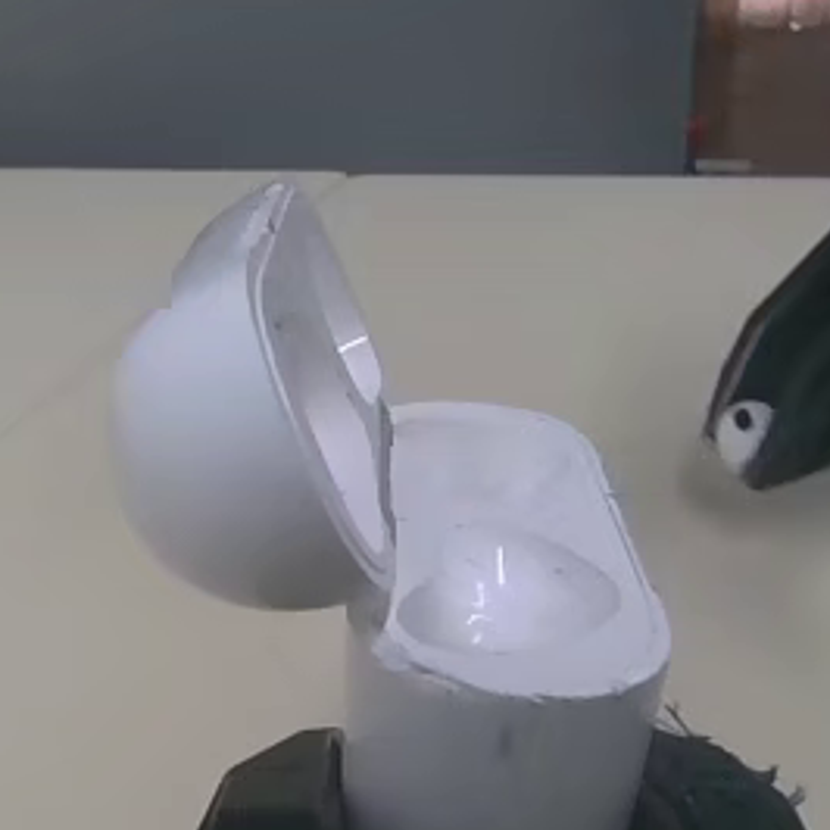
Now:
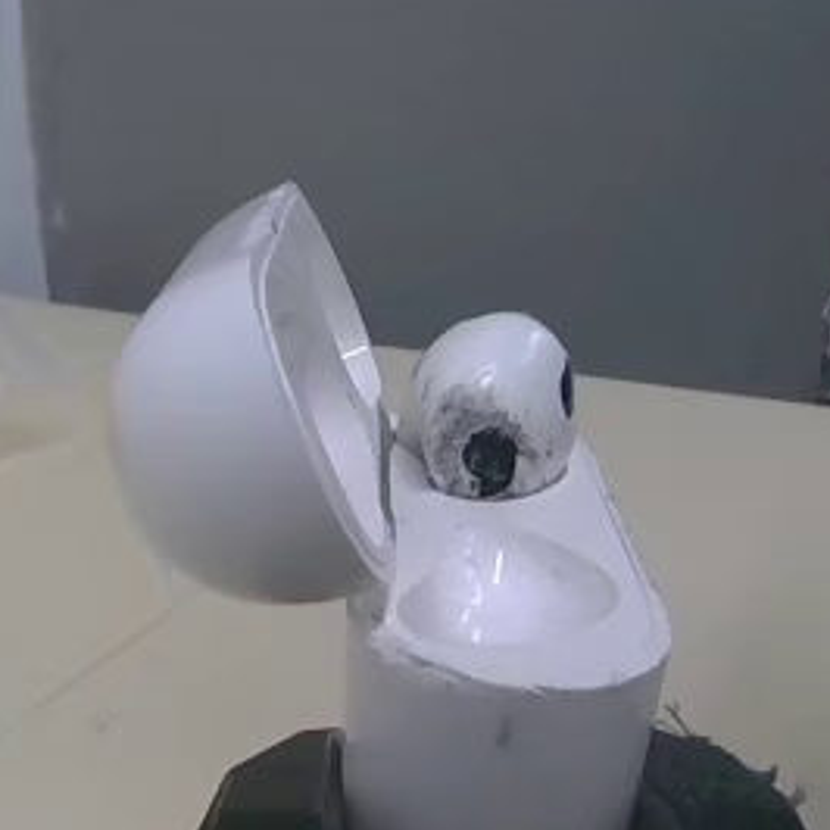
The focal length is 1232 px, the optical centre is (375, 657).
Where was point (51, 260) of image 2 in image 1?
out of view
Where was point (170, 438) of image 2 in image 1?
moved
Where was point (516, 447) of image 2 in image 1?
moved
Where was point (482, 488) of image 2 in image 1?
moved
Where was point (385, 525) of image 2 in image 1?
moved
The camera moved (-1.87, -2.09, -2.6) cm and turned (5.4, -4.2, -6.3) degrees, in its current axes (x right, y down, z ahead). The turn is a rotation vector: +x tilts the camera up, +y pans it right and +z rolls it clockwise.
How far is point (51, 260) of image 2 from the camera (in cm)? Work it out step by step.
In image 1: out of view, so can't triangulate
Estimated depth ≈ 87.2 cm
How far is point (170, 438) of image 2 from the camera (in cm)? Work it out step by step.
In image 1: it moved, so can't triangulate
Estimated depth ≈ 7.1 cm
